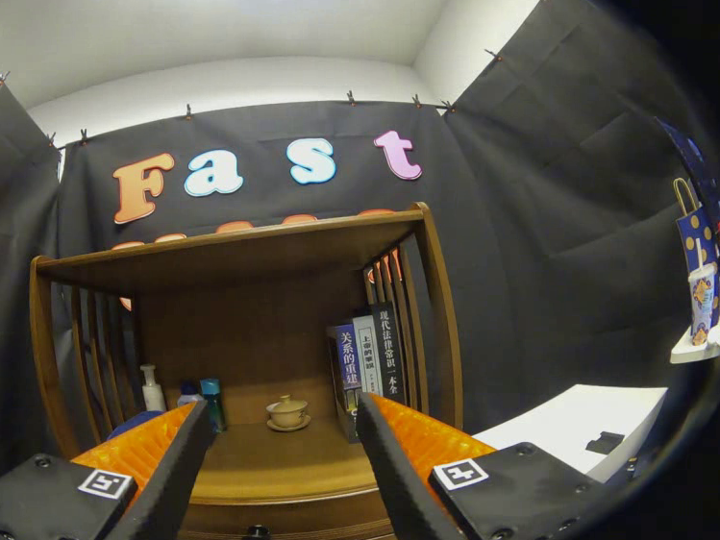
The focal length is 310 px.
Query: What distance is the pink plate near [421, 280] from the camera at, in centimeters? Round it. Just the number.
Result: Not in view.
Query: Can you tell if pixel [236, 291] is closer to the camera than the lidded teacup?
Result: No.
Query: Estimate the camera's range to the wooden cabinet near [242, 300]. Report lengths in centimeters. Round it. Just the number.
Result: 79
